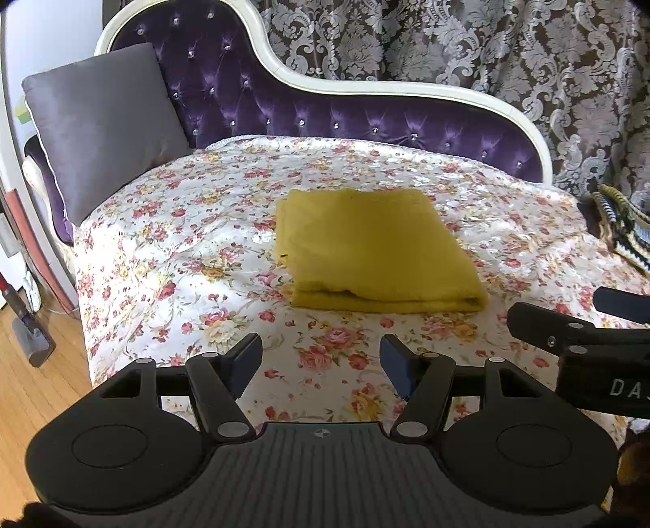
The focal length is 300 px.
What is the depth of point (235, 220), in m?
0.37
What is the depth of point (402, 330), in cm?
24.1
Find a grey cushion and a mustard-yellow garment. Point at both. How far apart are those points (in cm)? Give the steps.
Grey cushion: at (101, 126), depth ≈ 42.4 cm
Mustard-yellow garment: at (374, 247), depth ≈ 30.7 cm
Gap in the image plane ≈ 54.9 cm
Depth gap = 42.4 − 30.7 = 11.7 cm
Distance = √(gap in the image plane² + depth gap²) = √(54.9² + 11.7²) = 56.1 cm
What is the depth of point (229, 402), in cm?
7.1
